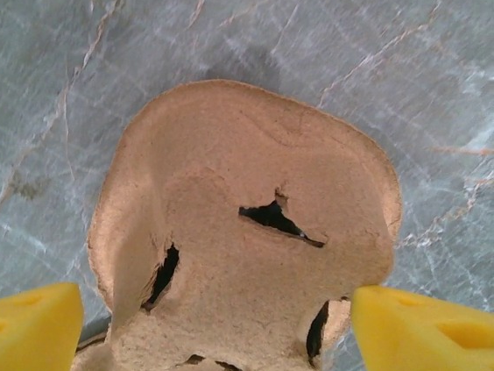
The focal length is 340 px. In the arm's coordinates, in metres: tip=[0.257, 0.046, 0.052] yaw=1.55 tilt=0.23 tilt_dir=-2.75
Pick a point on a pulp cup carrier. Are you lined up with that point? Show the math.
Pulp cup carrier: pixel (222, 163)
Where the gripper would land: (218, 298)
Gap right in the image ~ 0.001 m
Gap up in the image ~ 0.038 m
Image right, in the arm's axes = (cos(yaw), sin(yaw)) = (cos(1.55), sin(1.55)) = (0.021, 1.000)
Image up, in the arm's axes = (-sin(yaw), cos(yaw)) = (-1.000, 0.021)
Move = gap right * image right + gap up * image up = 0.001 * (0.021, 1.000) + 0.038 * (-1.000, 0.021) = (-0.038, 0.002) m
New position = tip + move = (0.257, 0.046) + (-0.038, 0.002) = (0.219, 0.048) m
Length of the move = sqrt((-0.038)**2 + 0.002**2) = 0.038 m
Lined up (within 0.02 m)? 0.038 >= 0.02, so no
